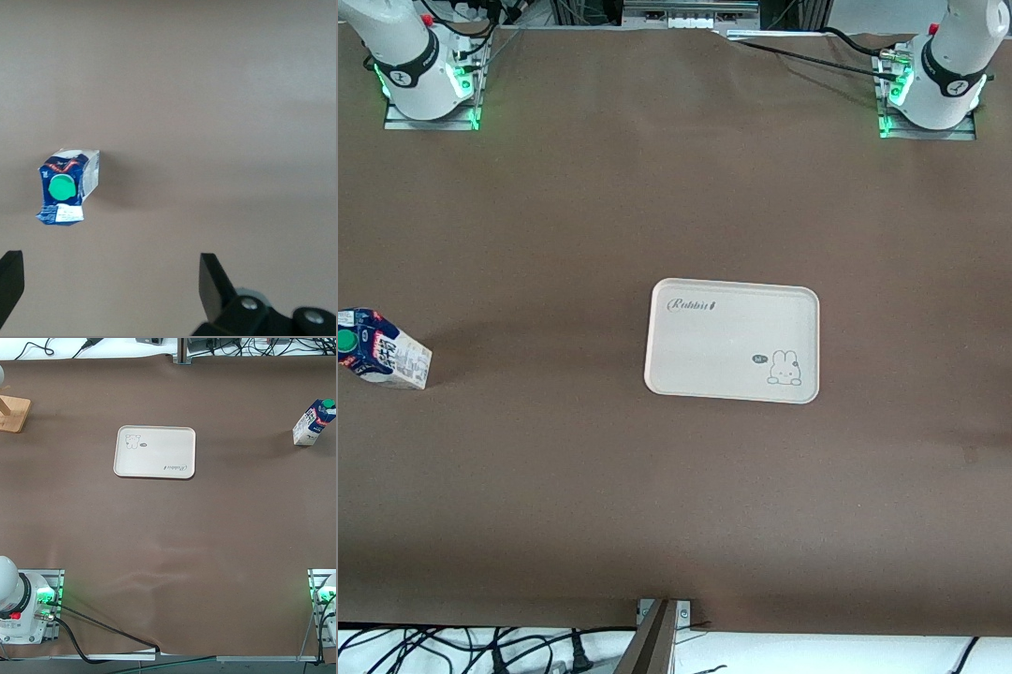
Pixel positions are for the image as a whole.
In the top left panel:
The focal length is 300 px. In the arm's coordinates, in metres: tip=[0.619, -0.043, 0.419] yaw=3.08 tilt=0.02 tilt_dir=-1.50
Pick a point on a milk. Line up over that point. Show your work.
Milk: at (67, 186)
Spot straight below the gripper: (127, 160)
Gap right in the picture ≈ -0.074 m
Gap up in the picture ≈ -0.008 m
Picture right, in the arm's axes = (cos(yaw), sin(yaw)) = (cos(3.08), sin(3.08)) = (-0.998, 0.062)
Picture up, in the arm's axes = (-sin(yaw), cos(yaw)) = (-0.062, -0.998)
Move = gap right * picture right + gap up * picture up = -0.074 * (-0.998, 0.062) + (-0.008) * (-0.062, -0.998) = (0.074, 0.003) m
Goal = tip + move = (0.619, -0.043) + (0.074, 0.003) = (0.693, -0.040) m
Distance to move = sqrt(0.074^2 + 0.003^2) = 0.074 m
Lined up already (within 0.02 m)? 0.074 >= 0.02, so no
